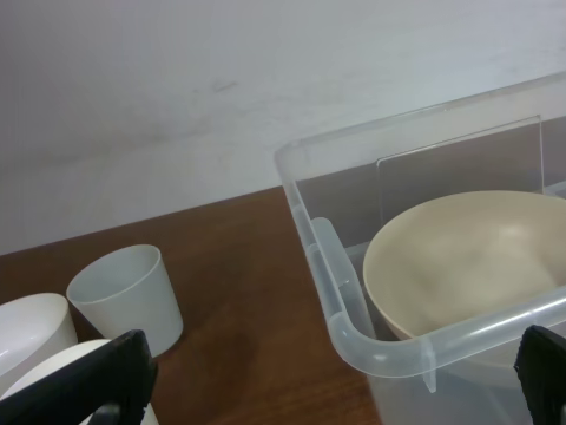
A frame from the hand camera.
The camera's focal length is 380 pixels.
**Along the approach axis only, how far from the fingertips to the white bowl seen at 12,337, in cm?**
21 centimeters in the pointing direction.

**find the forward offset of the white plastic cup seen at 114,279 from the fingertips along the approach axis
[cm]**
It's 21 centimeters.

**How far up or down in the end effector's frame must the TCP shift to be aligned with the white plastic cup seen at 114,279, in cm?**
You'd move 13 centimeters down.

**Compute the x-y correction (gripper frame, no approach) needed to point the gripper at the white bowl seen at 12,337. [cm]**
Go 32 centimeters left and 20 centimeters down.

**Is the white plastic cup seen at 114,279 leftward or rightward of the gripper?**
Left for the white plastic cup seen at 114,279.

